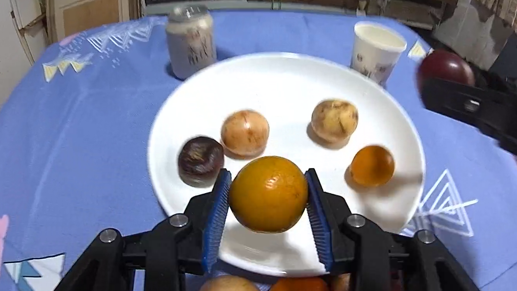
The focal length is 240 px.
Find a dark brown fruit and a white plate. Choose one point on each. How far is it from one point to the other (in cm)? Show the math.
Dark brown fruit: pixel (200, 161), depth ≈ 18.7 cm
White plate: pixel (293, 82), depth ≈ 29.6 cm
Difference in the image plane ≈ 11.8 cm
Depth difference = 29.6 − 18.7 = 10.9 cm
Total distance = √(difference in the image plane² + depth difference²) = √(11.8² + 10.9²) = 16.1 cm
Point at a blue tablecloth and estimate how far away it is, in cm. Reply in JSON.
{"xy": [75, 133], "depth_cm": 23.2}
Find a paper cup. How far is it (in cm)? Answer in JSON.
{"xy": [376, 50], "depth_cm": 25.4}
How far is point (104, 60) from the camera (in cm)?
34.1
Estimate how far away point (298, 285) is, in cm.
11.5
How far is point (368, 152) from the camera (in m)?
0.185
